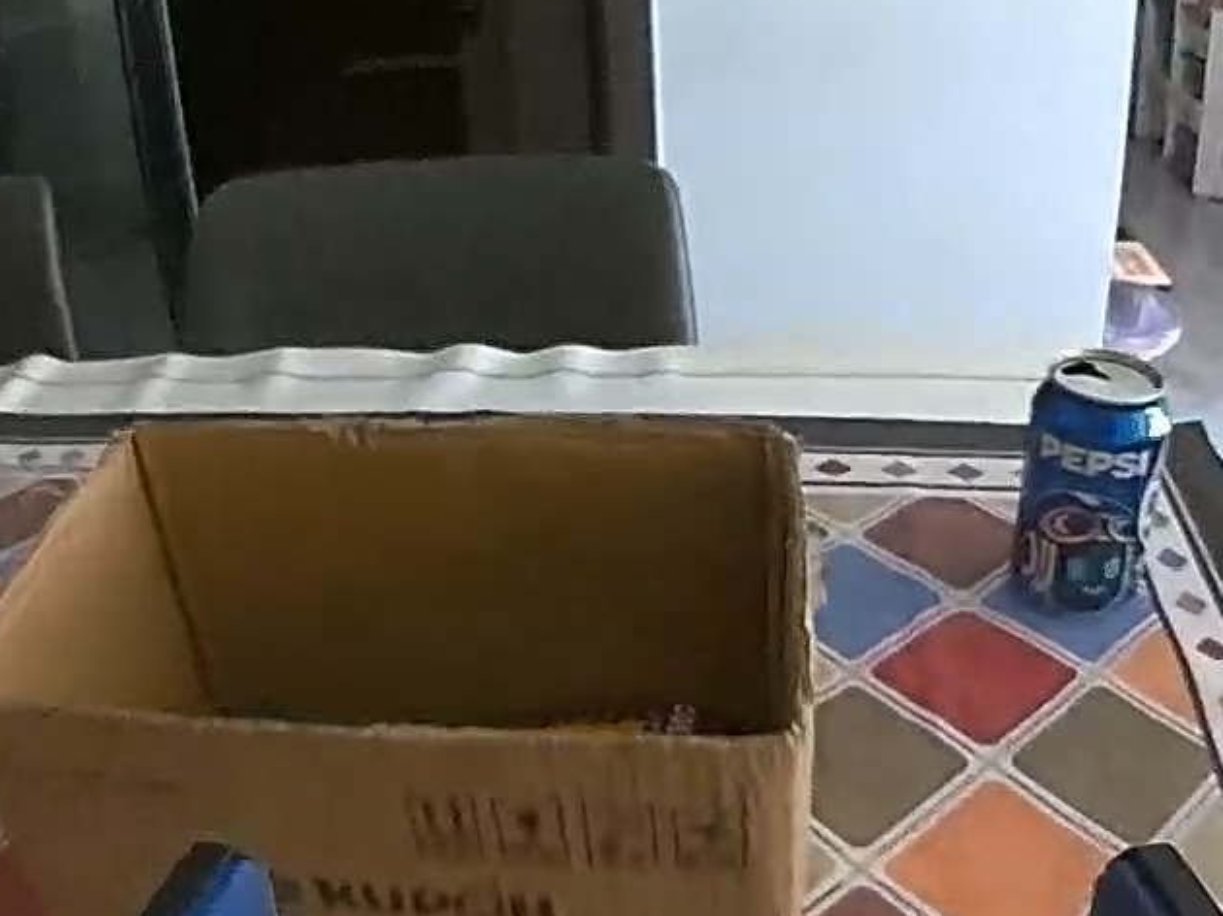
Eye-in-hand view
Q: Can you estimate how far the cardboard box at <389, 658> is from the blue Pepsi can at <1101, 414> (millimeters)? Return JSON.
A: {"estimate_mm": 302}
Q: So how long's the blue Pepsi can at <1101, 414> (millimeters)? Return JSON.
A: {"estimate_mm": 116}
